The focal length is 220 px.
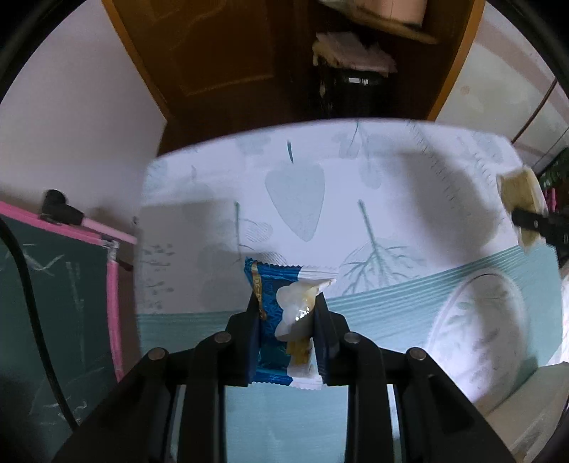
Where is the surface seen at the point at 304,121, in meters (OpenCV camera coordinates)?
(0.114, -0.633, 1.029)

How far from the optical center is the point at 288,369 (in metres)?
0.096

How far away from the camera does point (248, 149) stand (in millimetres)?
226

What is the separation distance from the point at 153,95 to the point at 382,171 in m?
1.305

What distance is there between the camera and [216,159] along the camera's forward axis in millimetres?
225

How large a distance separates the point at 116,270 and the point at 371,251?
0.434 m

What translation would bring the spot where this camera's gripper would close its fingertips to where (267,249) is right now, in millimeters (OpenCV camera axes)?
(-13, -28, 60)

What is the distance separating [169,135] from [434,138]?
4.344ft

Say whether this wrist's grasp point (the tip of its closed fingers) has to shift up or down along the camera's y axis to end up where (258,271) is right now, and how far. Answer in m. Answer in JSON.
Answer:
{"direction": "up", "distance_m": 0.020}

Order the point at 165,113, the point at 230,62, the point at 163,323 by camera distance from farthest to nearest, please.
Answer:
the point at 165,113
the point at 230,62
the point at 163,323

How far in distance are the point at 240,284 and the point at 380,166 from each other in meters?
0.186

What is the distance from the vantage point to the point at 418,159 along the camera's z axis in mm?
211

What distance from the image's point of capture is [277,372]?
0.096 m

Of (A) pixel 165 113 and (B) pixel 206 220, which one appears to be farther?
(A) pixel 165 113

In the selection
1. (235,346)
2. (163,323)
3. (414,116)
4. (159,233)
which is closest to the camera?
(235,346)

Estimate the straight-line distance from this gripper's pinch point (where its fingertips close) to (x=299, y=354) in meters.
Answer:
0.040

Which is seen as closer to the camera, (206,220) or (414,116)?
(206,220)

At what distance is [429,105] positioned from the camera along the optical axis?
51.2 centimetres

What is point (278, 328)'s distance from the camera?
9.9 cm

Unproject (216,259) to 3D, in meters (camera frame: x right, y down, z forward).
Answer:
(-0.060, 0.016, 0.190)

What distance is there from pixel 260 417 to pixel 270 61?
51.61 inches

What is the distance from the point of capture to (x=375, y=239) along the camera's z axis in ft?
0.612

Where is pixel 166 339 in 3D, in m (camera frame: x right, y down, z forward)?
(-0.109, 0.091, 0.170)

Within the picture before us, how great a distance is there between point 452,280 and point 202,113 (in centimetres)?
141.5

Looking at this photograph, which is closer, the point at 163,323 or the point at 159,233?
the point at 163,323

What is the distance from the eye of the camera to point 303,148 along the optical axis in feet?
0.729

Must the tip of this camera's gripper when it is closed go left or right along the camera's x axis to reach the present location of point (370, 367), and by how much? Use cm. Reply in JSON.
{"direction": "right", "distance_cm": 2.8}
